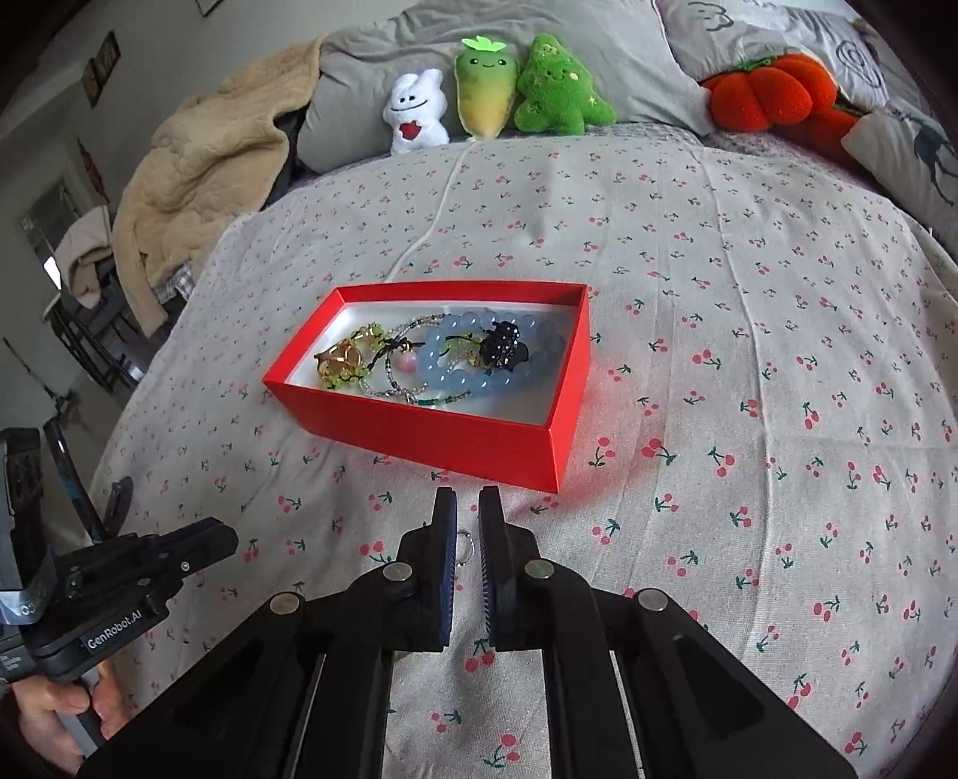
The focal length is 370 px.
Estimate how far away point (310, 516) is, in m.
0.21
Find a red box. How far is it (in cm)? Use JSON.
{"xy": [497, 450], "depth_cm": 16.0}
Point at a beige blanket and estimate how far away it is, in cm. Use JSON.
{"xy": [214, 160], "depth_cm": 64.1}
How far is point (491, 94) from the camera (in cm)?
45.1
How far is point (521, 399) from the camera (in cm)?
16.8
